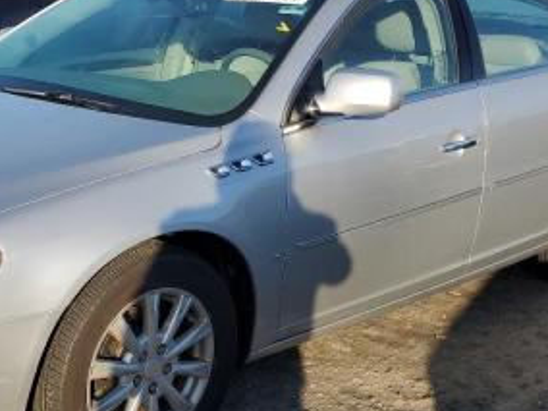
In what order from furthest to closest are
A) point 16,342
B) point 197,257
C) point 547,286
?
point 547,286, point 197,257, point 16,342

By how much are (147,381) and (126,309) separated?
298 mm

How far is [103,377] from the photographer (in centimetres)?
292

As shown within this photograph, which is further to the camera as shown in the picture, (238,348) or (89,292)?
(238,348)

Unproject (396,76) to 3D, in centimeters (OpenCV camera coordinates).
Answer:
(43, -46, 362)

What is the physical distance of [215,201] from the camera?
311 cm

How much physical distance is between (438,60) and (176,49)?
1.07 meters

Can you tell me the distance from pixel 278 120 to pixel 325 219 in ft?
1.27

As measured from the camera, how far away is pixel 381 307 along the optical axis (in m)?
3.93

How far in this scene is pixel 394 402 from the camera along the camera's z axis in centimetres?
387

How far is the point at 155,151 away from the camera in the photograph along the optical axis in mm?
3063

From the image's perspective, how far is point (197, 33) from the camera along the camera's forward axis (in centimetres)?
387

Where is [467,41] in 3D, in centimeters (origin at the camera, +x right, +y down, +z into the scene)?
(79, -68, 421)

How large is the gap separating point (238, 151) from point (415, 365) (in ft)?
4.89

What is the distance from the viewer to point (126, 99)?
11.5ft

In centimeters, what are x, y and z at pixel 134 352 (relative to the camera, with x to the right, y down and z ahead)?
(-43, 45, 298)

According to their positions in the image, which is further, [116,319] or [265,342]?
[265,342]

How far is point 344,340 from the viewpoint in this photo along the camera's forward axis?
4413 mm

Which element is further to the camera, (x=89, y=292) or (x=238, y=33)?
(x=238, y=33)

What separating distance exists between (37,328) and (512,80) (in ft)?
8.38

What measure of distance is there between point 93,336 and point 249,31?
4.80ft

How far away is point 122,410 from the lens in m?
3.03

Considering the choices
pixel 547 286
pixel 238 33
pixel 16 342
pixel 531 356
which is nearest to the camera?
pixel 16 342
